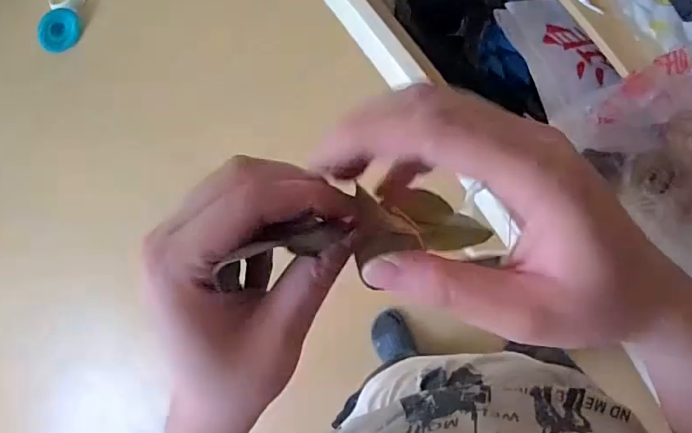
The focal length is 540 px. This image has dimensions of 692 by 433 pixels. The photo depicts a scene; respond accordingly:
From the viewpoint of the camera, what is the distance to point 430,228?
202mm

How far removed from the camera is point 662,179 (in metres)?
0.469

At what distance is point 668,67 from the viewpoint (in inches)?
16.25

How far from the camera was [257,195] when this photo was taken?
0.202 meters

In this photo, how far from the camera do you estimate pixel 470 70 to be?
66.2 cm

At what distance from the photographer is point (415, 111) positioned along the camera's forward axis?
0.171 m

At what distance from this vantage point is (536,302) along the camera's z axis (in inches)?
6.97

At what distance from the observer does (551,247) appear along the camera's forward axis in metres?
0.175

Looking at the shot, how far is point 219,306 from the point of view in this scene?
20.2 centimetres
